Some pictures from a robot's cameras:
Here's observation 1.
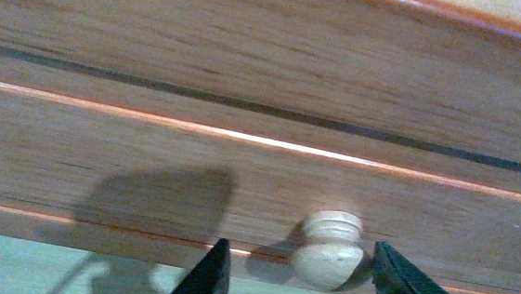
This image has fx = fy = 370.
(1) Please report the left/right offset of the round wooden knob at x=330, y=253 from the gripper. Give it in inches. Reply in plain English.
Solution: The TCP must translate sideways to align with the round wooden knob at x=330, y=253, by 0.3 in to the right.
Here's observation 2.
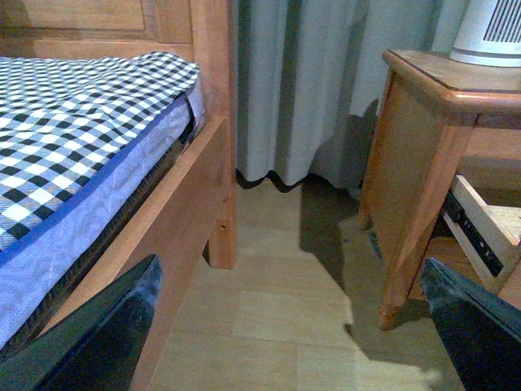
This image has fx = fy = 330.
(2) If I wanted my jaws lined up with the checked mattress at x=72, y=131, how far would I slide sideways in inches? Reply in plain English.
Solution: Relative to the jaws, the side-to-side position of the checked mattress at x=72, y=131 is 6.4 in to the left.
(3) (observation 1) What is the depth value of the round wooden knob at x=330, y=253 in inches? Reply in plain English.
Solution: The distance between the lens and the round wooden knob at x=330, y=253 is 3.6 in.
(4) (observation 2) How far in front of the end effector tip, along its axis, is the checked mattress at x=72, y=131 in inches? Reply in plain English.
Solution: The fingertips would come level with the checked mattress at x=72, y=131 after a forward move of 7.0 in.
